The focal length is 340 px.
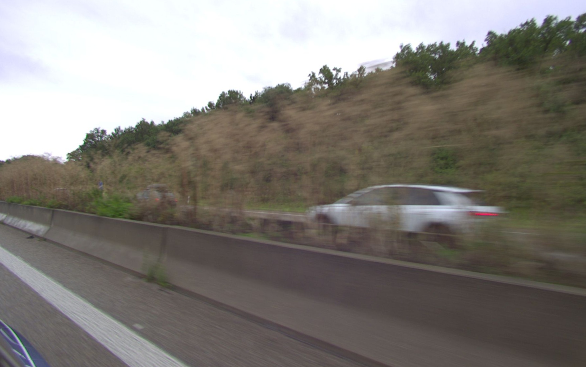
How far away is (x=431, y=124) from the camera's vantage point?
3.11 meters

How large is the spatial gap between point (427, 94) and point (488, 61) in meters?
0.57

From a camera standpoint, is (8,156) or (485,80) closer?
(485,80)

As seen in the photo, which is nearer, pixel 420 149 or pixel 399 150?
pixel 420 149

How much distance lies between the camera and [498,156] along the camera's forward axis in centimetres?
317

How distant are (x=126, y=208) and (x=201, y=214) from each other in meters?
1.60

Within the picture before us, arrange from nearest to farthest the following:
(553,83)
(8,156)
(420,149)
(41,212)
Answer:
(553,83) → (420,149) → (41,212) → (8,156)

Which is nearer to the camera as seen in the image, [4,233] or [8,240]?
[8,240]

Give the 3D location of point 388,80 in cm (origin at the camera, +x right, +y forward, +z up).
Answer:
(93, 327, 97)

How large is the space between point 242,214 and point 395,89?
389cm

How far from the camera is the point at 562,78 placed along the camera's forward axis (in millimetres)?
2486

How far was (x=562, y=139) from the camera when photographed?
2382 millimetres

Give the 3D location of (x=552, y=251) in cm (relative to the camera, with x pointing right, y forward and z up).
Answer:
(202, 266, -52)

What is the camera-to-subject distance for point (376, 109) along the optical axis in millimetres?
3490

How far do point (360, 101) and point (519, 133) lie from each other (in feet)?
5.21

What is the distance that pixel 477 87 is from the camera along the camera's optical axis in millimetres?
3157

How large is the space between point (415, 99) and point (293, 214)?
282 cm

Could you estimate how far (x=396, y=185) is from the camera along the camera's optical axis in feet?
11.8

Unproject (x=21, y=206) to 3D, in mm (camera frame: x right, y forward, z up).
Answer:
(-9321, 11513, -757)

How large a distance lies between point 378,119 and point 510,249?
160cm

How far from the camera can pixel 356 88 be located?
3275 mm

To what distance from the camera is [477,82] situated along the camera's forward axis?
9.40 feet

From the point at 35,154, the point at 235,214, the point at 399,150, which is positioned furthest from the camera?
the point at 35,154
